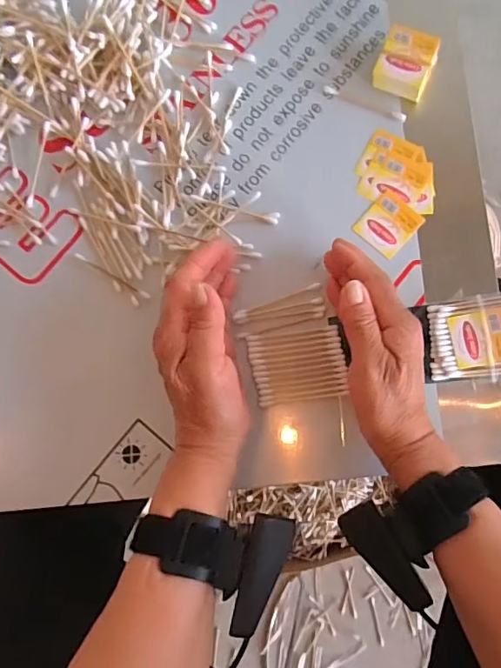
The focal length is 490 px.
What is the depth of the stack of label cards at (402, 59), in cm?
39.6
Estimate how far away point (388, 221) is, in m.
0.39
